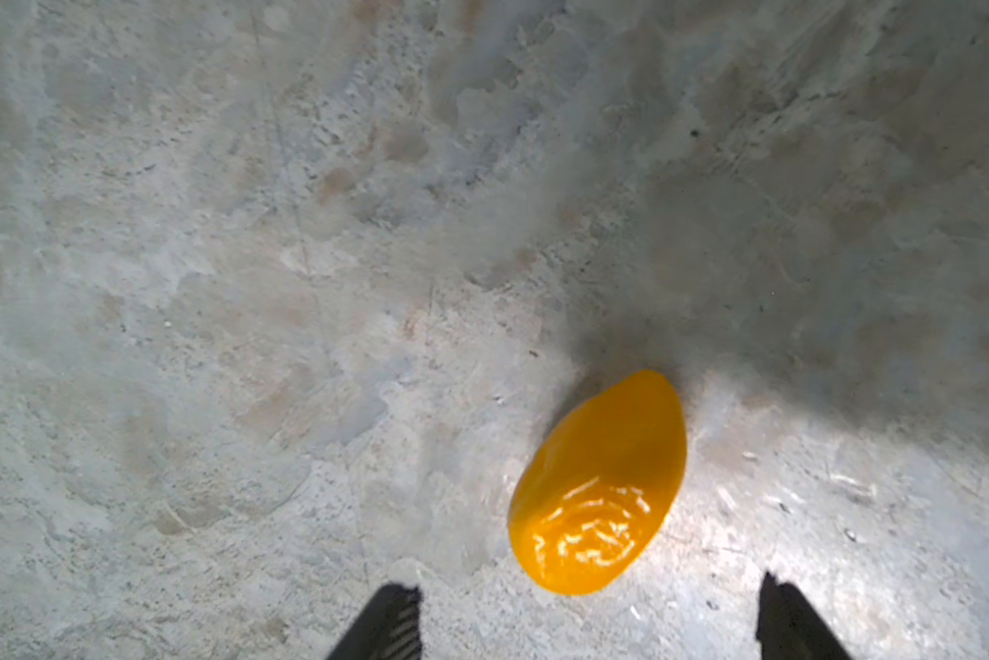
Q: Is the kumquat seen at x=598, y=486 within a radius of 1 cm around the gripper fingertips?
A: No.
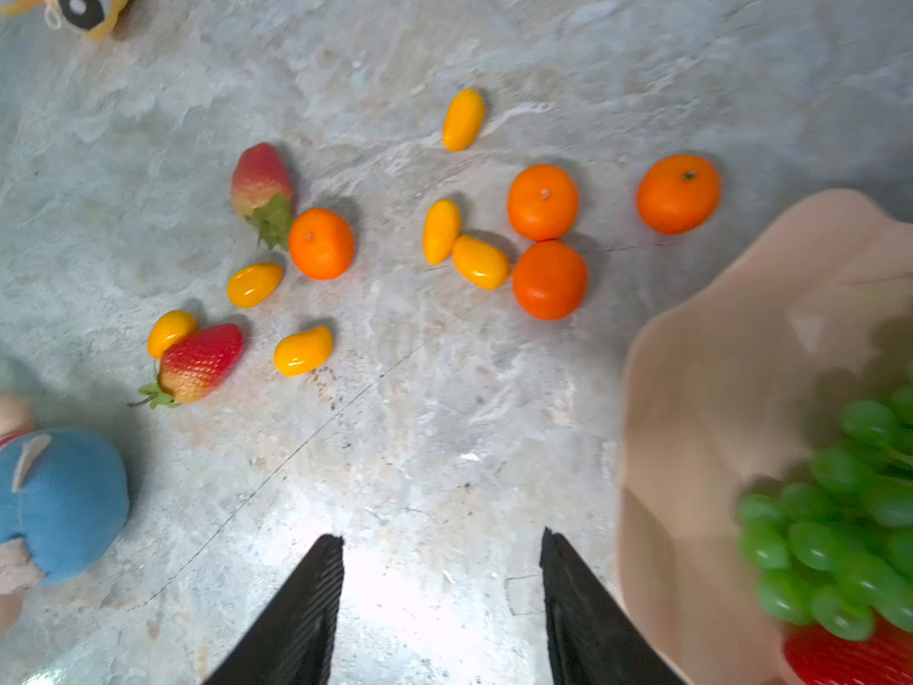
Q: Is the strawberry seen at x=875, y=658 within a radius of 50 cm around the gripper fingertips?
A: Yes.
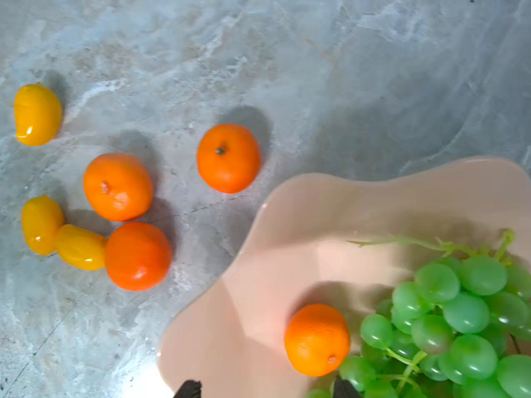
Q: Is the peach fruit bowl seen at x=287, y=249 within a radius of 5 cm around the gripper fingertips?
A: No.
